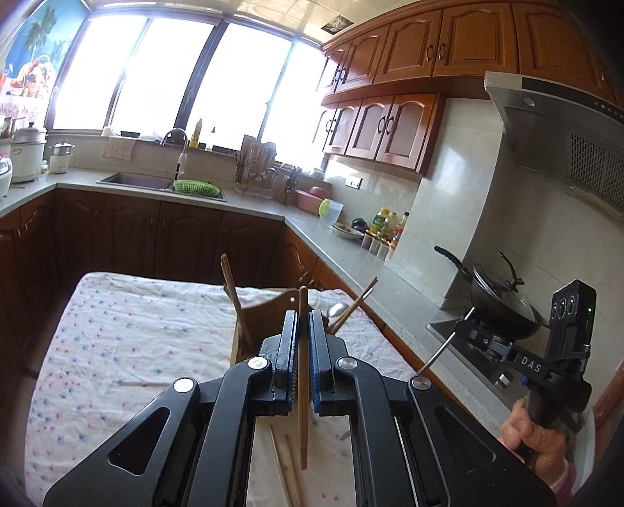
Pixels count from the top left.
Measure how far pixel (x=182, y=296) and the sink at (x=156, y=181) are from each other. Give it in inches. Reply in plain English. Estimated: 49.4 in.
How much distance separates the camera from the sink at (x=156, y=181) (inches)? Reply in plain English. It's 53.8 in away.
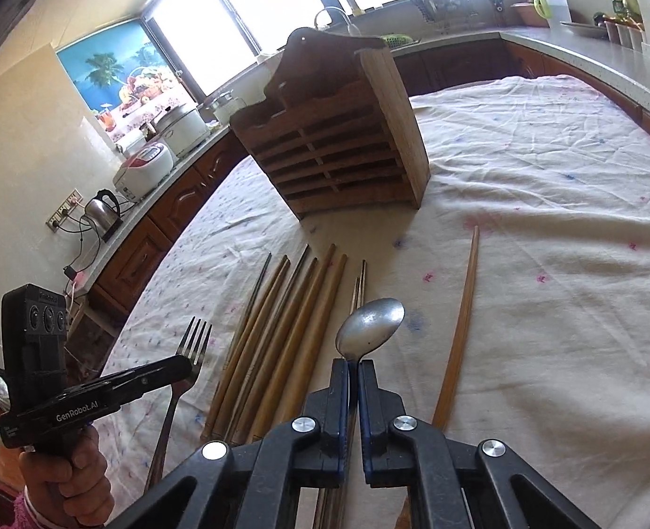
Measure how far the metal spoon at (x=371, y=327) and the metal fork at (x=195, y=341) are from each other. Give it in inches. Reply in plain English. Estimated: 6.3 in.
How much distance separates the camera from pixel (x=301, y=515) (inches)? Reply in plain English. It's 4.3 in away.
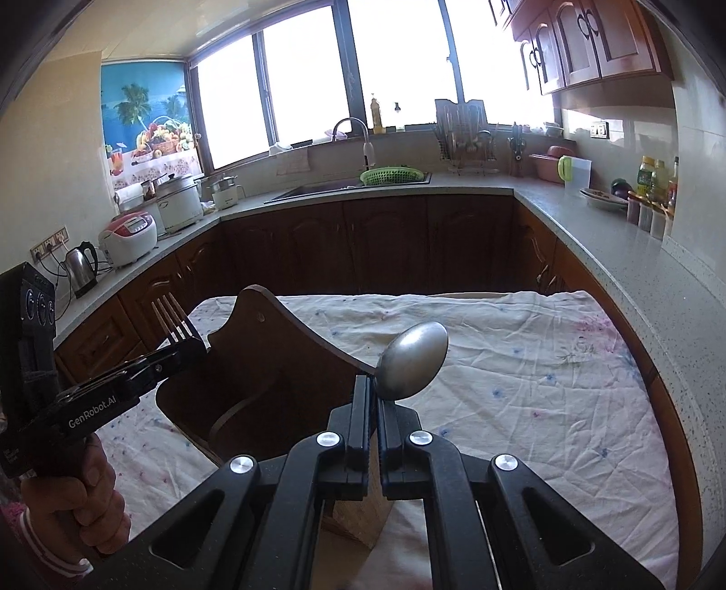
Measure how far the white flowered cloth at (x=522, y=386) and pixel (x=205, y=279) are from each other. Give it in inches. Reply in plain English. Estimated: 55.3 in.
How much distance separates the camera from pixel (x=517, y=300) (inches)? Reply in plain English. It's 15.3 in away.
